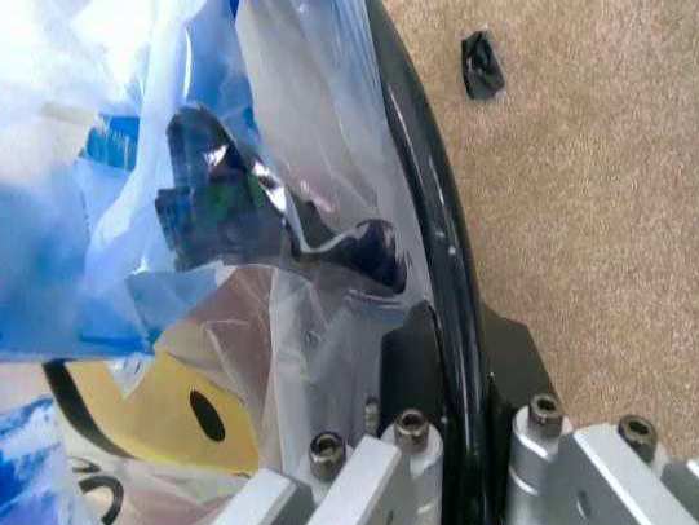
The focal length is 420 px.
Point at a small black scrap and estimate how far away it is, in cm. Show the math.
Pixel: (479, 62)
Opposite edges: (462, 72), (498, 61)
Size in the image = √((498 - 462)² + (72 - 61)²) = 38 px
True size ≈ 3.4 cm
Depth = focal length · true size / size in the image = 420 · 3.4 / 38 = 37.6 cm
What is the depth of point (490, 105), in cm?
40.5
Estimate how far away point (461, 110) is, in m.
0.41
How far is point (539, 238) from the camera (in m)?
0.38
